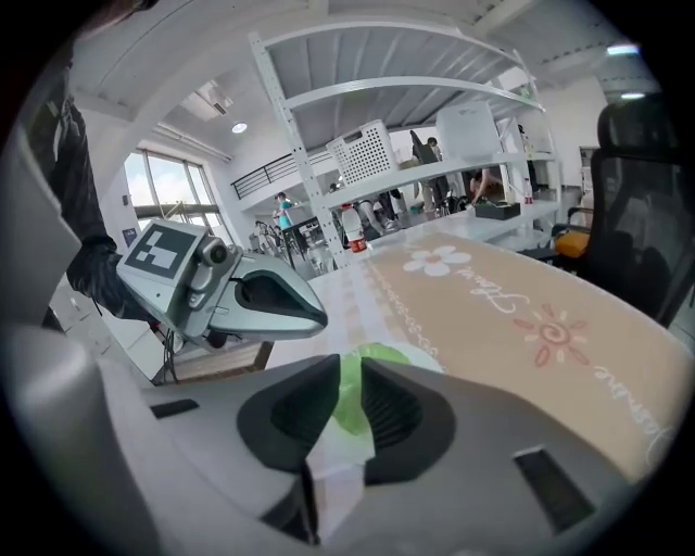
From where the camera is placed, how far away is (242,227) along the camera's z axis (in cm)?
514.0

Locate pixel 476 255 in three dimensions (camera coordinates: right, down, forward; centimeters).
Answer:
(31.7, -4.6, 34.8)

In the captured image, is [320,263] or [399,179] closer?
[399,179]

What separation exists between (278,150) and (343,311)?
6.89m

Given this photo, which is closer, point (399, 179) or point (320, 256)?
point (399, 179)

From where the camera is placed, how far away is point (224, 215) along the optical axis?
180.49 inches

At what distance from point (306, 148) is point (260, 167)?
19.662ft

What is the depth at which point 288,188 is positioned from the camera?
17.952ft

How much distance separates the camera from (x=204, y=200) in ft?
13.11

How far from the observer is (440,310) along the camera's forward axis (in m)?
0.25

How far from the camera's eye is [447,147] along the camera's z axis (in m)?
0.59

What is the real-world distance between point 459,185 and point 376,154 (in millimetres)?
3850

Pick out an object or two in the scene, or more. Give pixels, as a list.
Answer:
- vegetable (350, 391)

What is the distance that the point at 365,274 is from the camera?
49.9cm

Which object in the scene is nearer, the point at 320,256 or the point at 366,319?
the point at 366,319

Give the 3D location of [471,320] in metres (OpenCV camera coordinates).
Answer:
(0.183, 0.070, 0.206)

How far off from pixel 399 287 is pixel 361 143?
1.893ft

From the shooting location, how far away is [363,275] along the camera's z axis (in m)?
0.49
